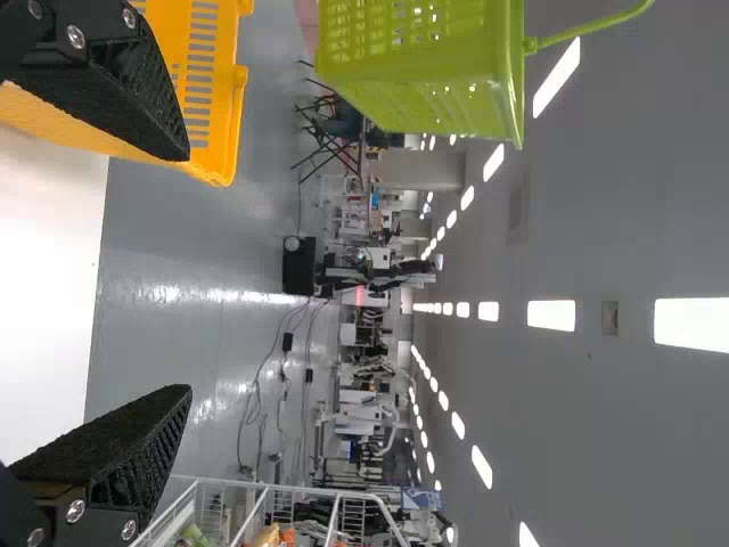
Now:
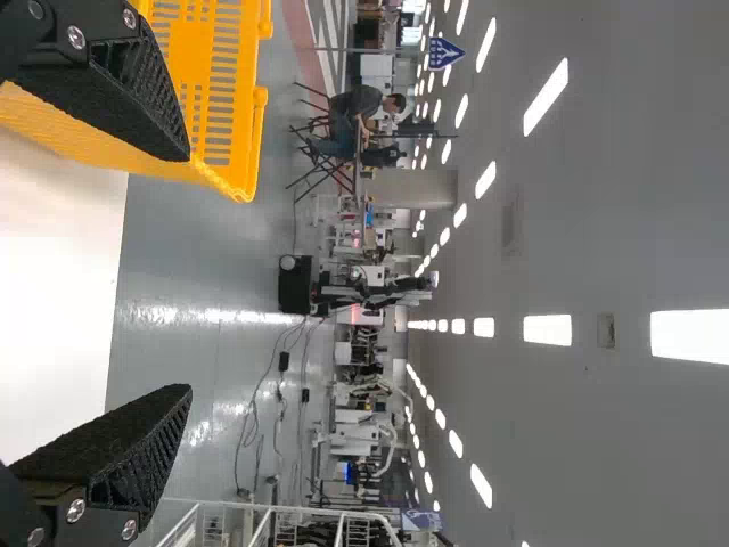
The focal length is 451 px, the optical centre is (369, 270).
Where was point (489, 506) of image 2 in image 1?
[488, 486]
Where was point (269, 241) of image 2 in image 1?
[273, 221]
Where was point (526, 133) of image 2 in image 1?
[536, 115]
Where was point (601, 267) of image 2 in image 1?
[607, 252]
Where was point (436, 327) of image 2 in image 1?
[441, 310]
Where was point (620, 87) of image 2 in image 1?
[633, 67]
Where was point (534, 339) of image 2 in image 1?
[538, 323]
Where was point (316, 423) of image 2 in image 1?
[320, 402]
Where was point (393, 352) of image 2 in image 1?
[398, 334]
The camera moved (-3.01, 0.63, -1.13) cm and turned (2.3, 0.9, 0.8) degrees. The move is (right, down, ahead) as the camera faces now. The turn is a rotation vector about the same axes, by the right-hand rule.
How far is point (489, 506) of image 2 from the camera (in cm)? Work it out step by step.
In image 1: (488, 486)
Lens distortion: small
Without the rotation = (488, 486) rotated by (-2.3, -0.9, -0.8) degrees = (486, 506)
Shift in x = 486 − 489 = -3 px, too small to triangulate
Depth by eye ≈ 604.3 cm
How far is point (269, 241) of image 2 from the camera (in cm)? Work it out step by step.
In image 1: (273, 221)
Lens distortion: small
Without the rotation = (273, 221) rotated by (-2.3, -0.9, -0.8) degrees = (265, 241)
Shift in x = 265 − 269 = -4 px, too small to triangulate
Depth by eye ≈ 406.5 cm
